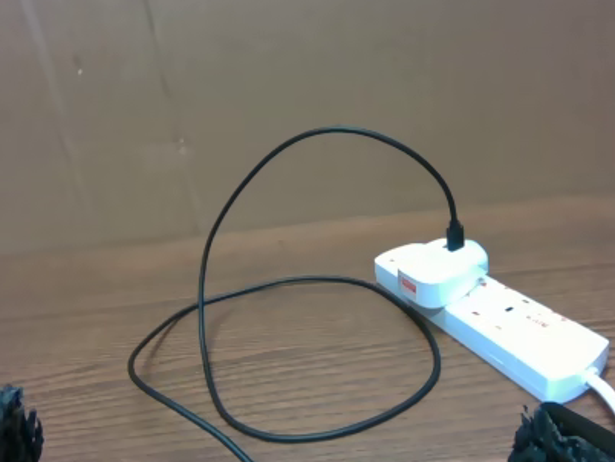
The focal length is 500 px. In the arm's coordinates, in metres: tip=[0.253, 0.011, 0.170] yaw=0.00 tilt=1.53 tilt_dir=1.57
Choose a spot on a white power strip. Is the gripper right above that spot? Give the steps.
White power strip: pixel (546, 352)
Spot straight below the gripper: below the image
Error right in the image ≈ 0.147 m
Error up in the image ≈ 0.189 m
Image right, in the arm's axes = (cos(yaw), sin(yaw)) = (cos(0.00), sin(0.00)) = (1.000, 0.000)
Image up, in the arm's axes = (-sin(yaw), cos(yaw)) = (0.000, 1.000)
Move = error right × image right + error up × image up = 0.147 × (1.000, 0.000) + 0.189 × (0.000, 1.000) = (0.147, 0.189) m
New position = tip + move = (0.253, 0.011) + (0.147, 0.189) = (0.400, 0.200) m
Length of the move = √(0.147² + 0.189²) = 0.239 m
Lined up (within 0.02 m)? 0.239 ≥ 0.02, so no
